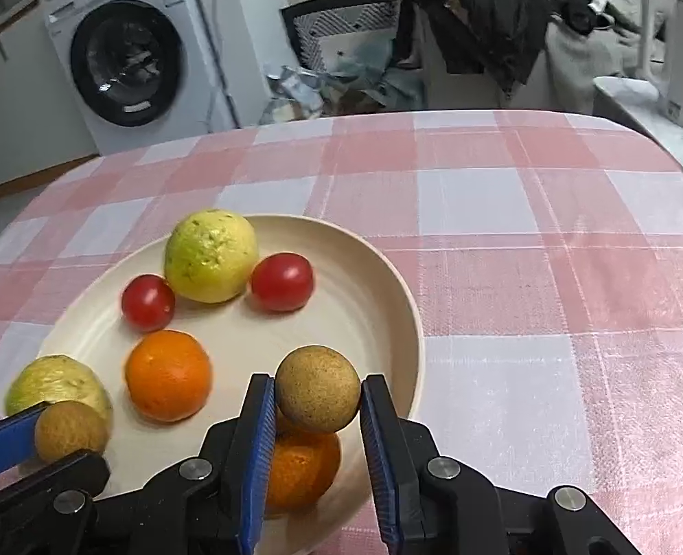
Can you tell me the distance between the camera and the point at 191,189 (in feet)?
1.205

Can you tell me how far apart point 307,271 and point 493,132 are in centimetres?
24.9

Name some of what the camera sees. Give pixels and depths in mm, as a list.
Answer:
- tangerine (307,472): 131 mm

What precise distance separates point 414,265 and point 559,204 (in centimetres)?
12.2

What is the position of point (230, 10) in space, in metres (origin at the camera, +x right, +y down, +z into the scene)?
(-0.379, -0.951, 1.236)

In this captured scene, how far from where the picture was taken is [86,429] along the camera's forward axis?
13.7 cm

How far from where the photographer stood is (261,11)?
1.380 meters

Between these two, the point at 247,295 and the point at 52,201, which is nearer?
the point at 247,295

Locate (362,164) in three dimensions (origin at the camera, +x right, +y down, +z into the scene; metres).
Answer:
(0.019, -0.095, 0.345)

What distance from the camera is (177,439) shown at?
178mm

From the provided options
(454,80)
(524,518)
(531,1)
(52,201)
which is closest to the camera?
(524,518)

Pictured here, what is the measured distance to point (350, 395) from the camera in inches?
4.64

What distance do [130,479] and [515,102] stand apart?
1.210m

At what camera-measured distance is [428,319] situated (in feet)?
0.706

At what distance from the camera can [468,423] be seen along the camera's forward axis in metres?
0.169

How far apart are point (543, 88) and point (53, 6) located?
1780mm

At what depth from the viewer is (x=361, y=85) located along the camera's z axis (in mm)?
1643

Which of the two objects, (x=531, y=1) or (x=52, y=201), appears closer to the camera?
(x=52, y=201)
